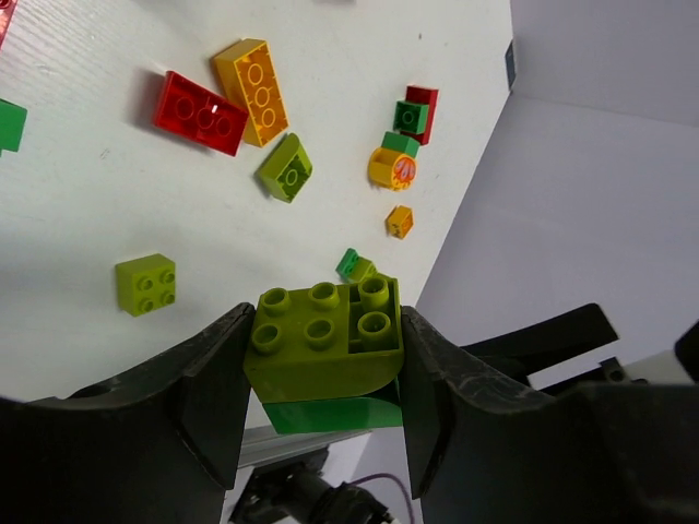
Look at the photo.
- More than 20 cm between the camera and pixel 362,255? Write 1 for yes and 0 for no.
- 1
- does pixel 239,393 sit closer to the lens than pixel 308,171 does
Write 1 for yes and 0 for no.
- 1
- Depth-wise, pixel 174,428 or pixel 579,161: which comes first?
- pixel 174,428
- Tell me whether pixel 387,328 is closer to the camera than pixel 551,179. Write 1 for yes and 0 for no.
- 1
- How far is pixel 174,428 from pixel 362,255, in centimeters?
- 47.8 cm
